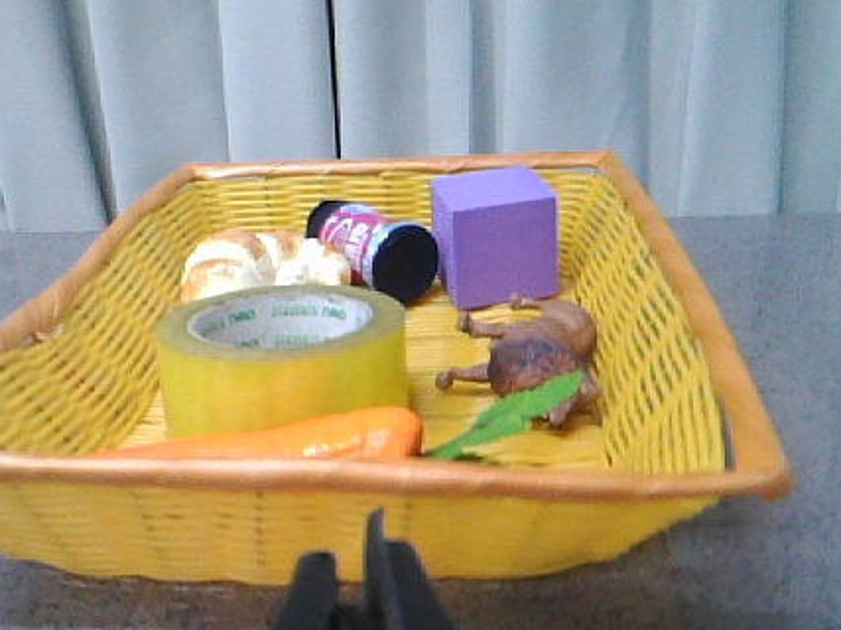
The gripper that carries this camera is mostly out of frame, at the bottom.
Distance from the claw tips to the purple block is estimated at 43 cm.
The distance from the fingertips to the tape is 26 cm.
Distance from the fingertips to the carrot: 22 cm.
